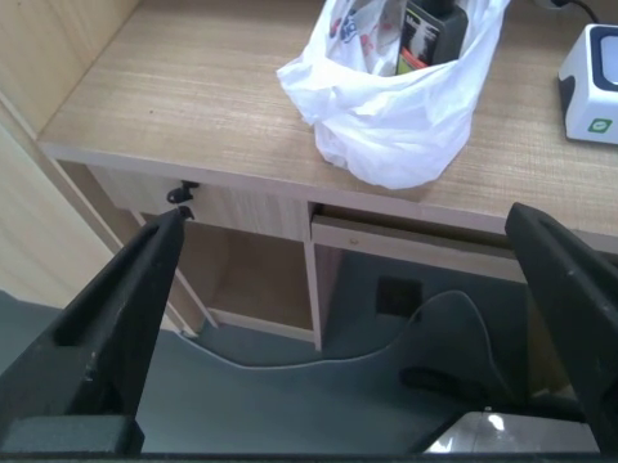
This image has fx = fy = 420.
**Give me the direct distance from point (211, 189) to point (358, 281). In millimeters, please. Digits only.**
686

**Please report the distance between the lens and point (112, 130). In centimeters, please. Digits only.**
47.5

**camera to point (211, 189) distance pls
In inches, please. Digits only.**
19.3

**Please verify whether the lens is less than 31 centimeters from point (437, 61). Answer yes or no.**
No.

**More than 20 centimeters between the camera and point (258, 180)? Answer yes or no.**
Yes.

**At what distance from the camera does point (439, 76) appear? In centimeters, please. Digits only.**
34.2

